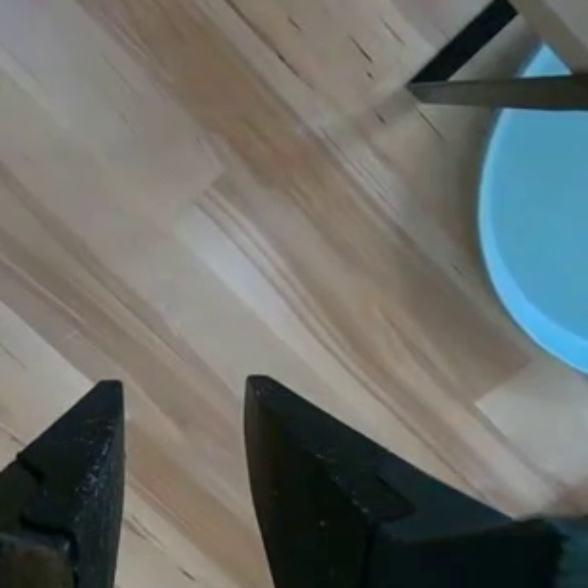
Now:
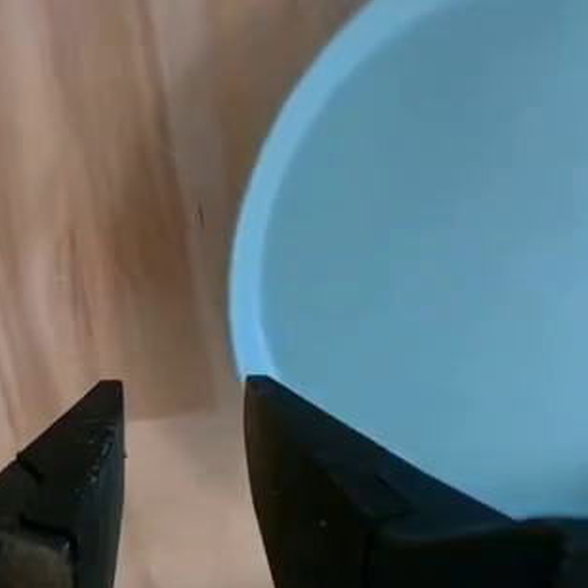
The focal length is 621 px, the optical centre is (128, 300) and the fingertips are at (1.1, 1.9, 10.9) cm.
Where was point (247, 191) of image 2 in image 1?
[481, 244]
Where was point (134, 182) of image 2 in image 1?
[405, 273]
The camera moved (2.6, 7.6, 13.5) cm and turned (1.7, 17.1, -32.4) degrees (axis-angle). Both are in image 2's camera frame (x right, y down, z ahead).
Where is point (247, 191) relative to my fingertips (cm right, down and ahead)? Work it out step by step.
Same point in image 1: (481, 244)
Lens distortion: small
With the camera's turn undone = (481, 244) rotated by (-1.7, -17.1, 32.4) degrees = (248, 396)
Disparity in y = 396 - 191 = 205 px
Pixels from centre = 396 - 300 = 96 px
Depth = (focal length * move down - pixels from centre * move ahead) / disparity = (621 * 7.6 - 96 * 13.5) / 205 = (4719.6 - 1296) / 205 = 3423.6 / 205 = 16.7 cm
Right of the camera = (x - centre x) * depth / focal length = (247 - 128) * 16.7 / 621 = 3.2 cm
Down from the camera = (y - centre y) * depth / focal length = (191 - 300) * 16.7 / 621 = -2.9 cm
From the fingertips = (right, down, depth) - fingertips = (3.2, -2.9, 16.7) - (1.1, 1.9, 10.9) = (2.1, -4.8, 5.8) cm
Between the fingers? no
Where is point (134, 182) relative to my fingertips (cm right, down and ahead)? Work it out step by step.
Same point in image 1: (405, 273)
Lens distortion: small
With the camera's turn undone = (405, 273) rotated by (-1.7, -17.1, 32.4) degrees = (182, 384)
Disparity in y = 384 - 182 = 202 px
Pixels from centre = 384 - 300 = 84 px
Depth = (focal length * move down - pixels from centre * move ahead) / disparity = (621 * 7.6 - 84 * 13.5) / 202 = (4719.6 - 1134) / 202 = 3585.6 / 202 = 17.8 cm
Right of the camera = (x - centre x) * depth / focal length = (134 - 128) * 17.8 / 621 = 0.2 cm
Down from the camera = (y - centre y) * depth / focal length = (182 - 300) * 17.8 / 621 = -3.4 cm
From the fingertips = (right, down, depth) - fingertips = (0.2, -3.4, 17.8) - (1.1, 1.9, 10.9) = (-0.9, -5.3, 6.9) cm
Between the fingers? no
